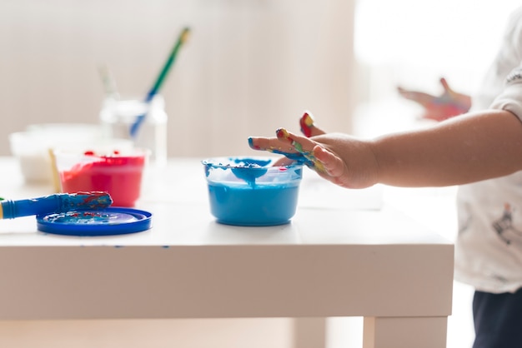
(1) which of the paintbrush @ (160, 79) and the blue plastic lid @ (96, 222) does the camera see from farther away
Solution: the paintbrush
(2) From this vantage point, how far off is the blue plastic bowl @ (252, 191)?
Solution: 867 millimetres
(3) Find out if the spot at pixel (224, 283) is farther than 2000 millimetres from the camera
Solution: no
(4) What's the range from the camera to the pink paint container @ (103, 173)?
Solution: 946 millimetres
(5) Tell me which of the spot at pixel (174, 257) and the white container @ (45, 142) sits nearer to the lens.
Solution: the spot at pixel (174, 257)
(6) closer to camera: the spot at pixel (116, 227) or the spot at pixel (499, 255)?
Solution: the spot at pixel (116, 227)
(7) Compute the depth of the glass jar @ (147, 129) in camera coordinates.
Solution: 1206 millimetres
